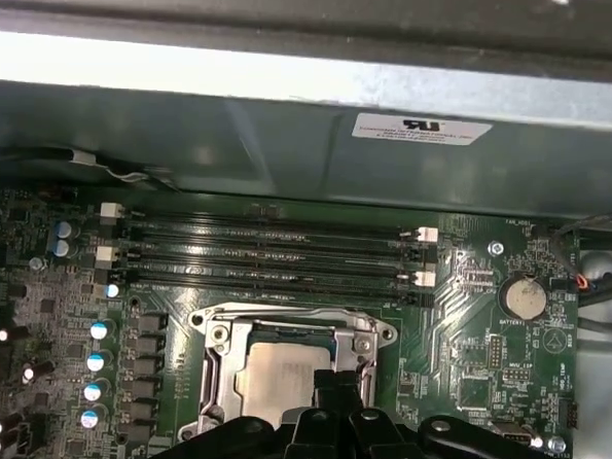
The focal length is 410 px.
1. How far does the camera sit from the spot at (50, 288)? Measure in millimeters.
Depth: 202 millimeters.
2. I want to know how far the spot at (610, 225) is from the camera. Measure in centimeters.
20.8 centimeters.
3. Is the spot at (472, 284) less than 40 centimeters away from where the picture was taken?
Yep.
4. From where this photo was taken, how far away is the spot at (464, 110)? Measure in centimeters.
Approximately 5.7 centimeters.
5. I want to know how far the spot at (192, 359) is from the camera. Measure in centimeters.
The camera is 19.9 centimeters from the spot at (192, 359).
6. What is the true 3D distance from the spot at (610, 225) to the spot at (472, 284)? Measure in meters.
Estimated: 0.081 meters.
